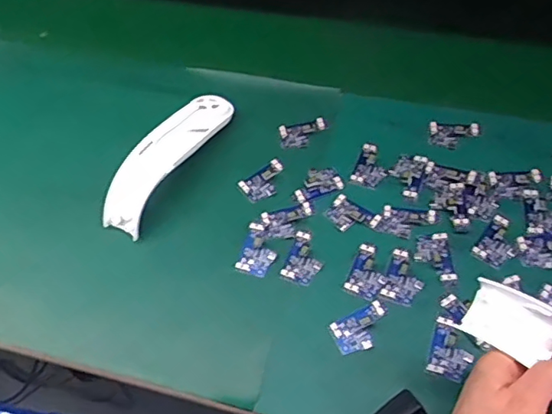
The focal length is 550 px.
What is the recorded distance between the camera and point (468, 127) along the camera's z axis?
62.0 centimetres

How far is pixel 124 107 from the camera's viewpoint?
69.5 centimetres

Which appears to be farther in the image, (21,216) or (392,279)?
(21,216)

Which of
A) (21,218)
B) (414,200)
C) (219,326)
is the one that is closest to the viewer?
(219,326)

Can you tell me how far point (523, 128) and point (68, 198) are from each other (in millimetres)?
536

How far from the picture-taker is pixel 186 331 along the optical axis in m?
0.520

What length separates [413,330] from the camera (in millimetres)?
504

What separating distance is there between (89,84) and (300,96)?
27.5cm

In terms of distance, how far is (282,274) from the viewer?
544mm

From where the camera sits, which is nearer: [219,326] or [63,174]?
[219,326]

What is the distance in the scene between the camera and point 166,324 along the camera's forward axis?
525mm

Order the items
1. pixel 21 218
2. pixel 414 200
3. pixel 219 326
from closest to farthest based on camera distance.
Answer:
pixel 219 326, pixel 414 200, pixel 21 218

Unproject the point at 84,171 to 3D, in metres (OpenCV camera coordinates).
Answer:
(-0.238, -0.045, 0.687)

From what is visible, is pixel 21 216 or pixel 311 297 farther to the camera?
pixel 21 216

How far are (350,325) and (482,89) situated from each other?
0.541 meters

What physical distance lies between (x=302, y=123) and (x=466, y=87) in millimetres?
379

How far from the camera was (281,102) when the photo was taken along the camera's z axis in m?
0.659

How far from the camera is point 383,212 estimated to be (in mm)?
572

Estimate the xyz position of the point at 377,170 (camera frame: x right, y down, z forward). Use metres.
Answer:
(0.111, -0.040, 0.601)

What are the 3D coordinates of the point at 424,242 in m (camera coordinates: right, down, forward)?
(0.150, 0.036, 0.550)

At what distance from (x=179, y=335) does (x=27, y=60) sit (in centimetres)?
45.2

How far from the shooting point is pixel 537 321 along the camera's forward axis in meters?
0.371

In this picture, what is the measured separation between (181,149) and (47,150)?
0.211 m
